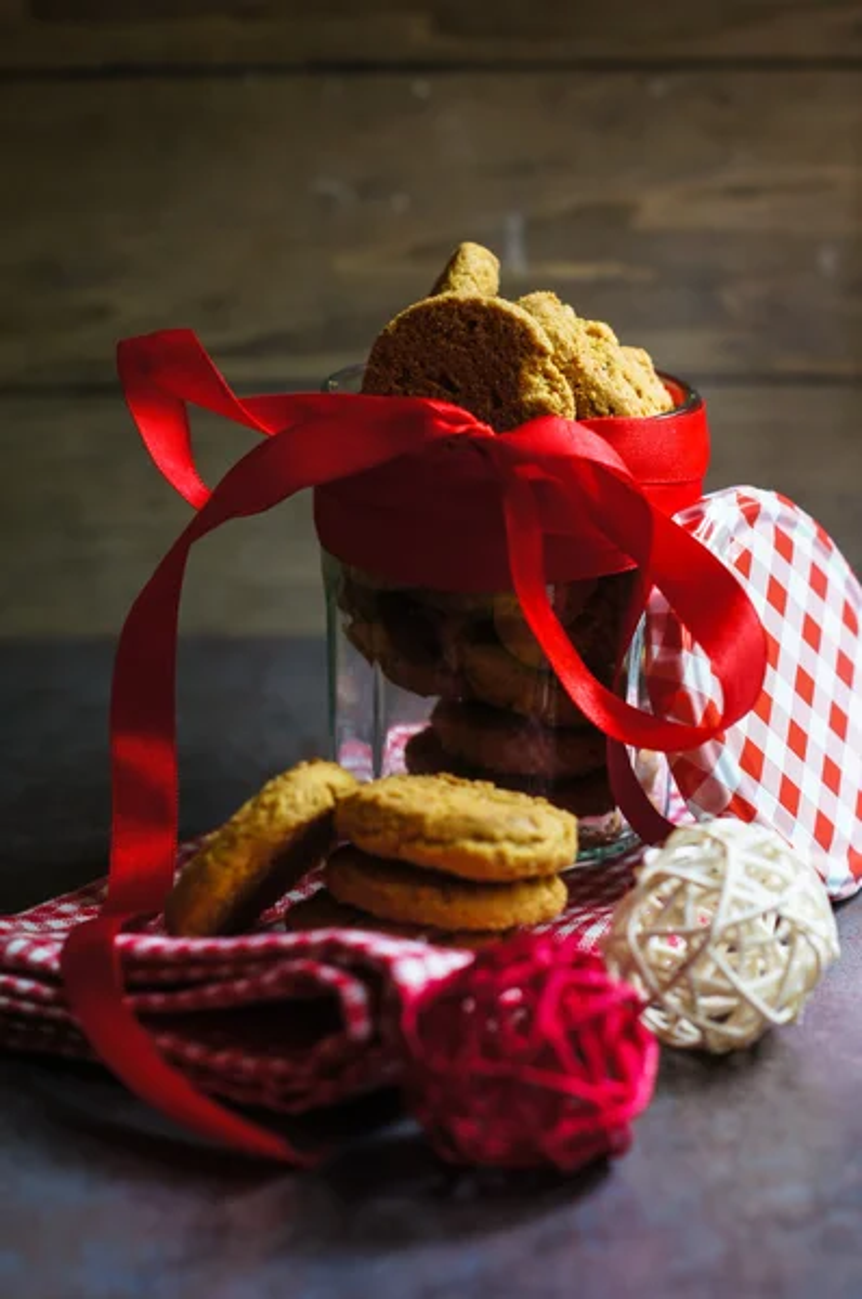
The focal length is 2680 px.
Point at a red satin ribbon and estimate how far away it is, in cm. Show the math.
Position in the image: (323, 462)
Edges: (63, 949), (635, 423)
Apparent span = √((635 − 63)² + (949 − 423)²) = 777 px
Physical span ≈ 21.3 cm
Depth = focal length × physical span ÷ apparent span = 2680 × 21.3 ÷ 777 = 73.5 cm
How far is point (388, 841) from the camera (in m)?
0.674
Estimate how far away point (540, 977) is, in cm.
63.2
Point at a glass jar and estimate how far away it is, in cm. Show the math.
Position in the image: (479, 689)
Edges: (328, 607), (665, 784)
Apparent span = √((665 − 328)² + (784 − 607)²) = 381 px
Physical span ≈ 11.0 cm
Depth = focal length × physical span ÷ apparent span = 2680 × 11.0 ÷ 381 = 77.4 cm
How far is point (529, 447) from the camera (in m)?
0.711
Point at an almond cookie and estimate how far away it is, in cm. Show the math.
Position in the image: (440, 895)
Edges: (325, 880), (562, 910)
Apparent span = √((562 − 325)² + (910 − 880)²) = 239 px
Physical span ≈ 6.0 cm
Depth = focal length × physical span ÷ apparent span = 2680 × 6.0 ÷ 239 = 67.3 cm
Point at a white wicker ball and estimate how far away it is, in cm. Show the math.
Position in the image: (722, 936)
Edges: (663, 1040), (778, 836)
Apparent span = √((778 − 663)² + (1040 − 836)²) = 234 px
Physical span ≈ 5.8 cm
Depth = focal length × physical span ÷ apparent span = 2680 × 5.8 ÷ 234 = 66.4 cm
